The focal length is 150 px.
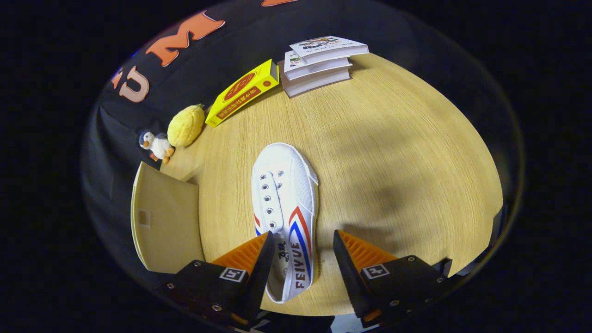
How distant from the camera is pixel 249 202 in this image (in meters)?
0.241

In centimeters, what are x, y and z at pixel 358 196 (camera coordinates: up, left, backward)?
(-3.4, -7.3, -18.1)

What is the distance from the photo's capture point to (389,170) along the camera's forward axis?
0.582 ft

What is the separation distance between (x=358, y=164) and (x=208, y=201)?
12.22 inches

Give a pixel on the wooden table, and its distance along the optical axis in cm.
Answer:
(393, 152), 18.5 cm

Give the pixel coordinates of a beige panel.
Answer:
(162, 217)

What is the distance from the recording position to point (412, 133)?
0.181 meters

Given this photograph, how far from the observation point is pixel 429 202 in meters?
0.137

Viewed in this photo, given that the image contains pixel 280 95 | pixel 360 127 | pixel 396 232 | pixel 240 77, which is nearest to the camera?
pixel 396 232

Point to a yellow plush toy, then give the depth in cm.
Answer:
(186, 125), 38.0 cm

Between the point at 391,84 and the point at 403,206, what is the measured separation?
28.4 centimetres

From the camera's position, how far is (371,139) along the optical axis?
0.676ft

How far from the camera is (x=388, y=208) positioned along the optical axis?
0.518 feet

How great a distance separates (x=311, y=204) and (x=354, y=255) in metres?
0.086

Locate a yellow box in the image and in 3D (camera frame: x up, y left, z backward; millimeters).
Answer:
(243, 92), at (238, 151, -322)

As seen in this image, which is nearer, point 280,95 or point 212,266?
point 212,266

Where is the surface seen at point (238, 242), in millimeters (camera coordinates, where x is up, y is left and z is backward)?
(-135, 105, -216)

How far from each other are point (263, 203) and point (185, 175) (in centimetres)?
39.8

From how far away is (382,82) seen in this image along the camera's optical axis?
240mm

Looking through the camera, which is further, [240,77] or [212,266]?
[240,77]

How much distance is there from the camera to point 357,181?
18.9 cm

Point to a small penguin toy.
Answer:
[157, 145]
